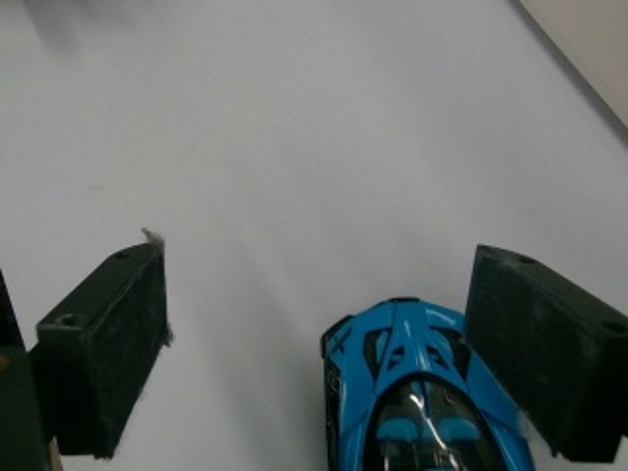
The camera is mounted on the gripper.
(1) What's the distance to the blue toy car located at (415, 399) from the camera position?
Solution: roughly 14.7 cm
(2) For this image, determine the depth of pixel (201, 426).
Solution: roughly 16.7 cm
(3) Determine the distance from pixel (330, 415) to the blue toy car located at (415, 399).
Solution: roughly 2.9 cm
